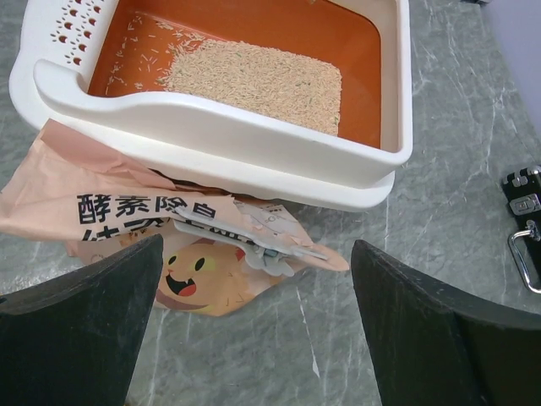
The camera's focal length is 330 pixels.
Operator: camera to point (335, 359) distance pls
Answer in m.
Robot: It's about 0.408 meters away.
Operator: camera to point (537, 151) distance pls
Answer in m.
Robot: It's about 0.652 meters away.
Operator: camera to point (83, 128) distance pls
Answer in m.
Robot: It's about 0.282 meters away.
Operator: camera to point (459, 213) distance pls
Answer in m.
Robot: It's about 0.539 meters away.
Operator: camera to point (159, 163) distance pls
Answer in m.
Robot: It's about 0.298 meters away.
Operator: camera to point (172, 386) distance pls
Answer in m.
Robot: It's about 0.345 meters away.
